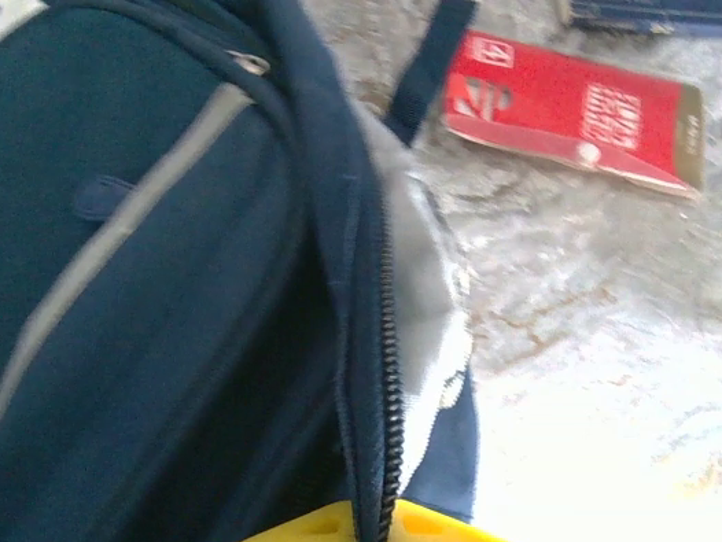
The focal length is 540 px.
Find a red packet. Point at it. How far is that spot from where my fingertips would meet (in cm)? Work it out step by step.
Where the fingertips would meet: pixel (368, 532), depth ~ 9.3 cm
Red packet: pixel (567, 103), depth ~ 31.4 cm
Forward = object depth - fingertip depth = 31.4 - 9.3 = 22.1 cm
Right of the fingertips ~ 12.0 cm
Down from the fingertips ~ -16.8 cm
Total distance = sqrt(forward**2 + right**2 + down**2) = sqrt(22.1**2 + 12.0**2 + (-16.8)**2) = 30.2 cm
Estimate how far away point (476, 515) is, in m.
0.262
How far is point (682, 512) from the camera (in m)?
0.279
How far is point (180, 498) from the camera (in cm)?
18.2
